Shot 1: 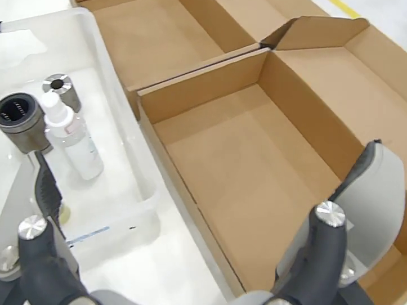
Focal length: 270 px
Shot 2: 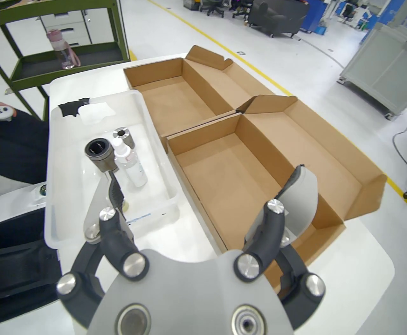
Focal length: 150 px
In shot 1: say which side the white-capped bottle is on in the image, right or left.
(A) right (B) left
(B) left
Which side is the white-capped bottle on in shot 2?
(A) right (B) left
(B) left
